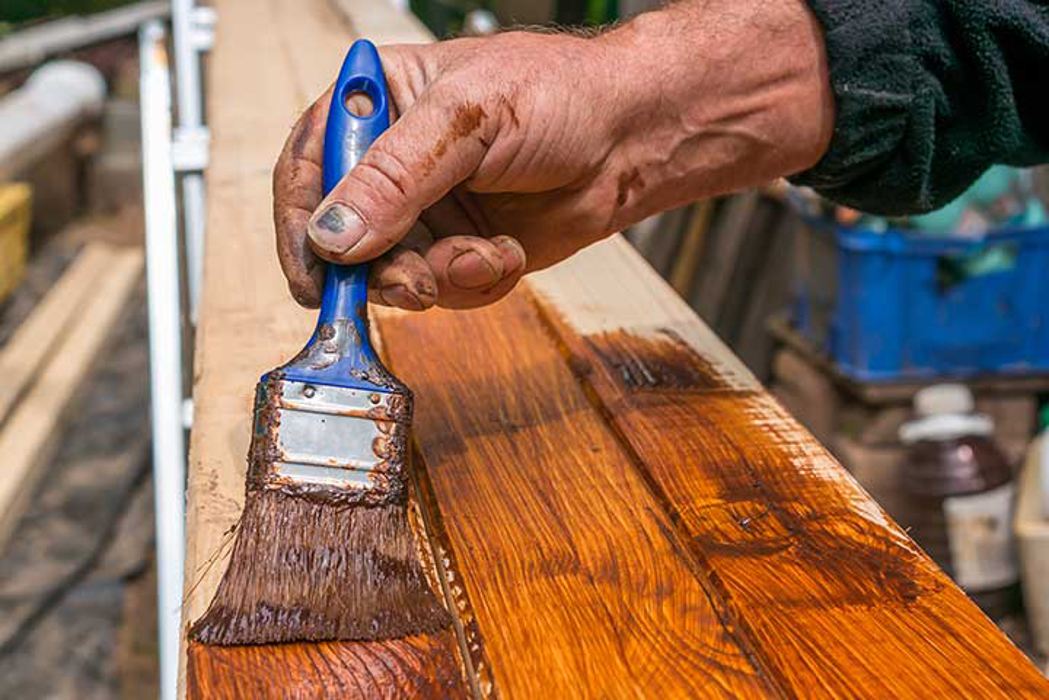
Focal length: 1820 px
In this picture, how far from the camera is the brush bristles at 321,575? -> 572mm
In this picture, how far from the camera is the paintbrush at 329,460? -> 588mm
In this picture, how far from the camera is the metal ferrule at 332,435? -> 590mm
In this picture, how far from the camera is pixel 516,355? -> 742mm
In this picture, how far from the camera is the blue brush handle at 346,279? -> 630mm
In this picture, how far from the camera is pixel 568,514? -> 610mm
